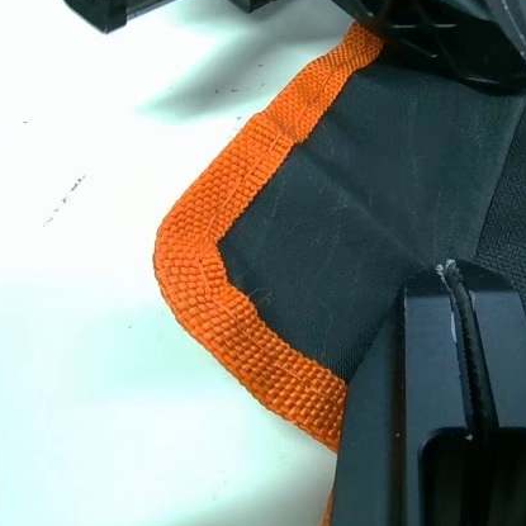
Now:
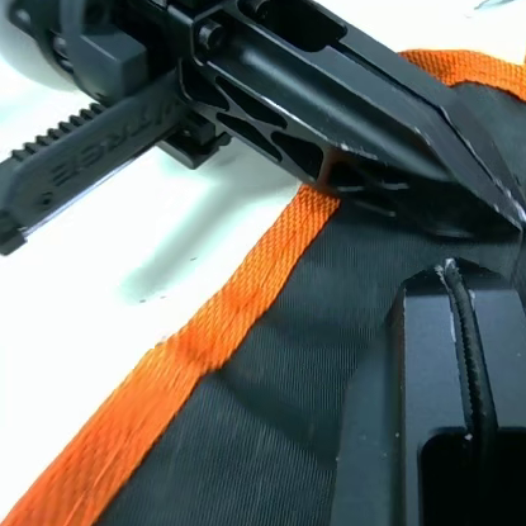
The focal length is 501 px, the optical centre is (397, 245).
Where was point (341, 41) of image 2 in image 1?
out of view
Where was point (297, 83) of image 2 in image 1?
out of view
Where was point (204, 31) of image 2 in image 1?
out of view
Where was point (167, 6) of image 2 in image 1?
out of view
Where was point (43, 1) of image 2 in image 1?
out of view
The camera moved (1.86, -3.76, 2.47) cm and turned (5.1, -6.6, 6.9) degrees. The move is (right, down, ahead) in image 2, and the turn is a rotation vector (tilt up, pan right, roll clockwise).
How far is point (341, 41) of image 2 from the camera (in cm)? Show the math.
In image 1: out of view, so can't triangulate
Depth by eye ≈ 10.5 cm
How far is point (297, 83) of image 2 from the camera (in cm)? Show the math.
In image 1: out of view, so can't triangulate
Depth by eye ≈ 9.9 cm
